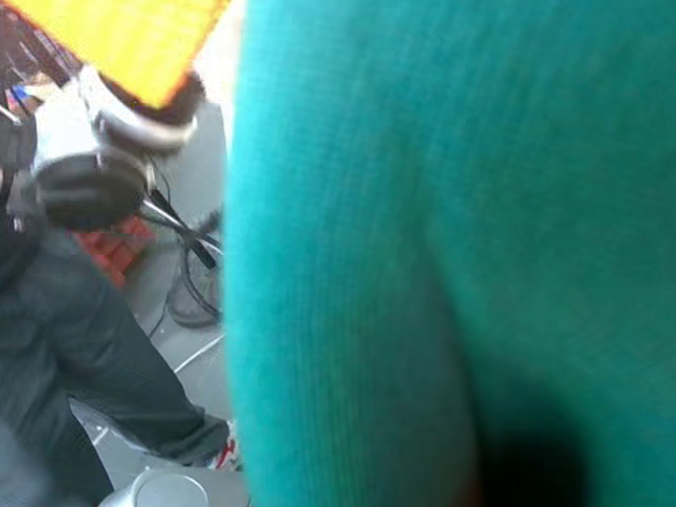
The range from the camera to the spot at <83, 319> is 92.5 centimeters.
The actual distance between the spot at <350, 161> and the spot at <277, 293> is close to 1.8 centimeters.
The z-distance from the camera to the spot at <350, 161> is 6.1 centimeters.
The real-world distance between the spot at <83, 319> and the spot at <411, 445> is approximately 96.8 centimeters.
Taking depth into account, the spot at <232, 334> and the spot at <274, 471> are 1.8 centimeters apart.
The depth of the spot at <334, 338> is 6.3 centimeters.
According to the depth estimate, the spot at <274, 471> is 6.5 centimeters from the camera.
